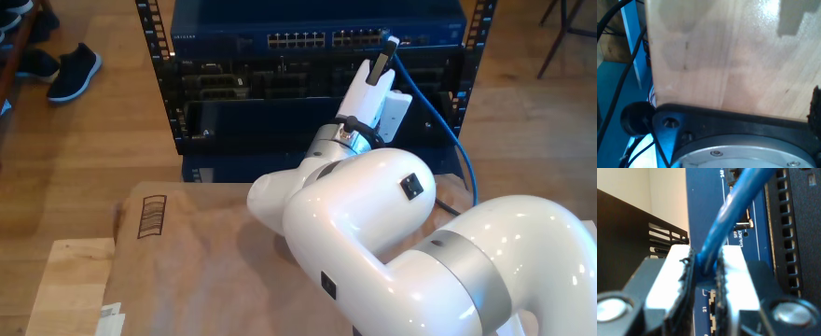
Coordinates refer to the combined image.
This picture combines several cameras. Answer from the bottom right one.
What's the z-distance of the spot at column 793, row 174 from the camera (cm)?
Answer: 10.3 centimetres
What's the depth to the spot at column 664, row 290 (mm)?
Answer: 73 millimetres
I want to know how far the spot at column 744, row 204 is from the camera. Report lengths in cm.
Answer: 7.2 centimetres
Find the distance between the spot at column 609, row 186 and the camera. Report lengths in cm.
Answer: 240.8 centimetres
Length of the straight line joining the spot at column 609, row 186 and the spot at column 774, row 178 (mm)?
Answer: 2677 millimetres
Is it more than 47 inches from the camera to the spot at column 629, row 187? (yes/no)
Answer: Yes
